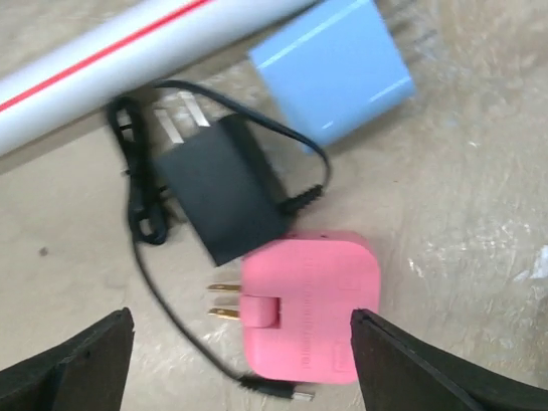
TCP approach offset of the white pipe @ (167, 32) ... 7 cm
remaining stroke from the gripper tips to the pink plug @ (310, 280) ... 3 cm
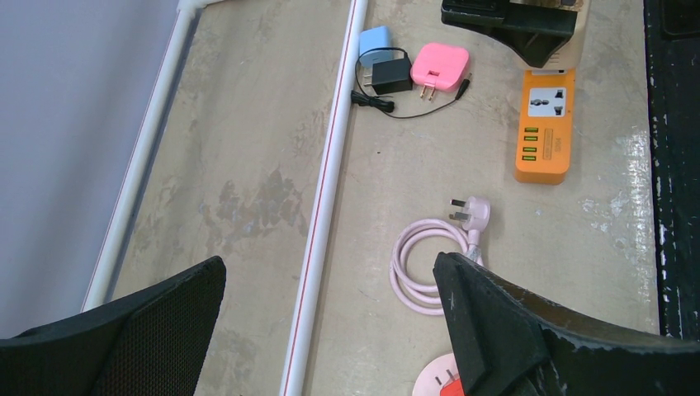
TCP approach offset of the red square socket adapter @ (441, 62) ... 34 cm
